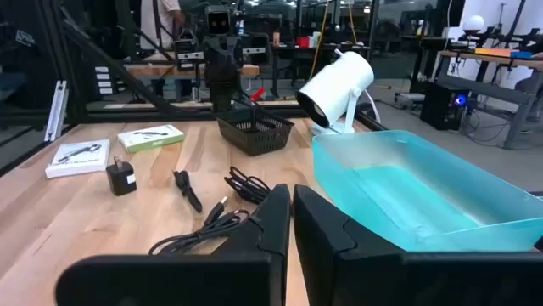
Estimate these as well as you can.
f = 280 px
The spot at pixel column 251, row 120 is 0.8 in above the table.
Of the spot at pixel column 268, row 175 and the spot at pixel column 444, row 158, the spot at pixel column 444, row 158 is higher.
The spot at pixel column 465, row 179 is 1.5 in above the table.
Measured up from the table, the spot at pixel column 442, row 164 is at 1.6 in.
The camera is 9.4 in above the table.
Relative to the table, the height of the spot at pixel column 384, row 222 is 2.1 in.
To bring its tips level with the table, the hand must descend 6.9 in.
